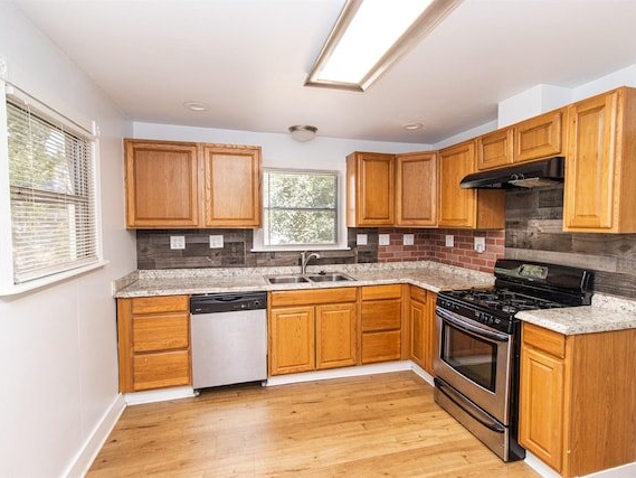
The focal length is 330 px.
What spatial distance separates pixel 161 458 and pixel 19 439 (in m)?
0.91

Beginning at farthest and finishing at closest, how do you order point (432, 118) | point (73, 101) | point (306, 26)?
point (432, 118)
point (73, 101)
point (306, 26)

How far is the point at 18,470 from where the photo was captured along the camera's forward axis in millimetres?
1410

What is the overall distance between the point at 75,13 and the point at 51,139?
0.62 meters

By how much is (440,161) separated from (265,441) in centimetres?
279

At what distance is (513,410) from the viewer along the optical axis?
2.03 meters

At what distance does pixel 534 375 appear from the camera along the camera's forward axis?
1.91m

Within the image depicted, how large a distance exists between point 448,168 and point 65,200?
2.93 meters

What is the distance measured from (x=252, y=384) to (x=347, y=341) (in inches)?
37.2

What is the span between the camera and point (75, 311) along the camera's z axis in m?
1.98

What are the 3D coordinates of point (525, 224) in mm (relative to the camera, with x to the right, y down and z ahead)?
(1687, -118, 2650)

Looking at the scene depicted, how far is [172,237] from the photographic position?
129 inches

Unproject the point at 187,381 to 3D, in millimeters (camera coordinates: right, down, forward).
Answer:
(-1086, 1183, 2813)

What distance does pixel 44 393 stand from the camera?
1.63 meters

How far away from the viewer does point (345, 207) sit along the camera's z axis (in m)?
3.73

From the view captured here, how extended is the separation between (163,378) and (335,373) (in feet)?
4.90

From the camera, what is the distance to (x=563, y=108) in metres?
1.99

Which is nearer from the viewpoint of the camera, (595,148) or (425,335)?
(595,148)

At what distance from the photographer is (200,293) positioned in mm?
2794

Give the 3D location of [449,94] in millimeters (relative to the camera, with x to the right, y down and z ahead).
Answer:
(979, -1067, 2436)

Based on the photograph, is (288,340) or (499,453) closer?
(499,453)

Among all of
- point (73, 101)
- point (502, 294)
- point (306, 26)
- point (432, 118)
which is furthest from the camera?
point (432, 118)

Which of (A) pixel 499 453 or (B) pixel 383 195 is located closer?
(A) pixel 499 453
